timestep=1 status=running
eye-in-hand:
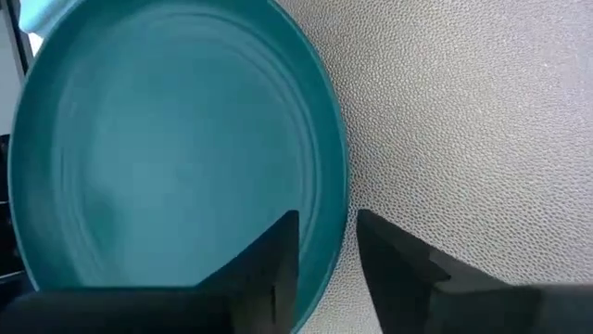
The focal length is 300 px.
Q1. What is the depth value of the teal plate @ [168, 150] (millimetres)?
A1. 151 millimetres

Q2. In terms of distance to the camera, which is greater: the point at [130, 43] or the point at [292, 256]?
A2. The point at [130, 43]

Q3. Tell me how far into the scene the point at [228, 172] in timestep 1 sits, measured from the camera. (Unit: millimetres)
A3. 142 millimetres

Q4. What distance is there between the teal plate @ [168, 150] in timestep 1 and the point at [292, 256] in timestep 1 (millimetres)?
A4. 101 millimetres

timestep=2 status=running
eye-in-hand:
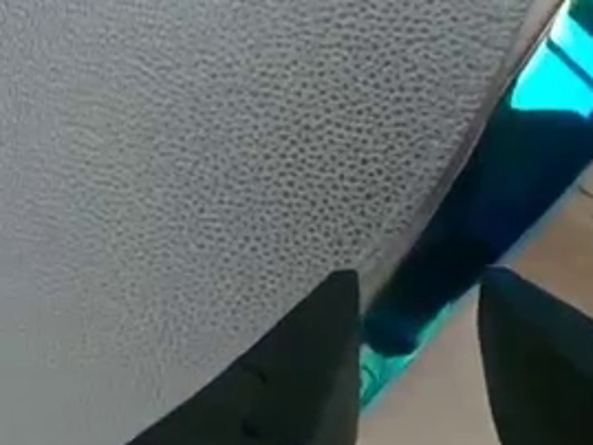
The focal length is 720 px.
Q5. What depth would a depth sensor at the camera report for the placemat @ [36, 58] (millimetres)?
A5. 124 millimetres

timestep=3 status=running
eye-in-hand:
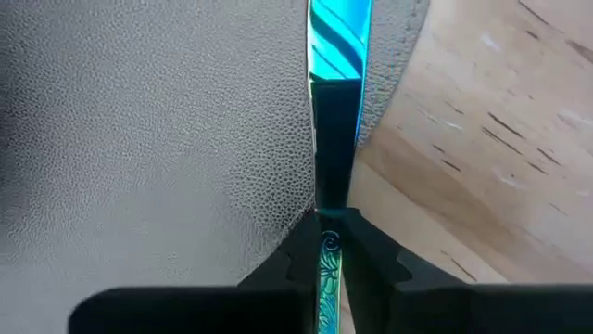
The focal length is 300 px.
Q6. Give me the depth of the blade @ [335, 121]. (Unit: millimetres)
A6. 88 millimetres

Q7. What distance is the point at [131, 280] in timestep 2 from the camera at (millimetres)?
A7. 133 millimetres

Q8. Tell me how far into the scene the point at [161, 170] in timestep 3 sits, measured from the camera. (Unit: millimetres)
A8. 113 millimetres

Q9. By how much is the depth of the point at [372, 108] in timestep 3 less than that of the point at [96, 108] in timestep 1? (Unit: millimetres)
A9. 63 millimetres

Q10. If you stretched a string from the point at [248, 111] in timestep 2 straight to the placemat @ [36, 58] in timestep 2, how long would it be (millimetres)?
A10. 38 millimetres

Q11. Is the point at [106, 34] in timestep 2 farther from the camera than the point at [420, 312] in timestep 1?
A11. Yes

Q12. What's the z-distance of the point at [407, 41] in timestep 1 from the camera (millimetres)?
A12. 133 millimetres

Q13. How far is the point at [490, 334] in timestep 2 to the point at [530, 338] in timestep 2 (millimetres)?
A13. 16 millimetres

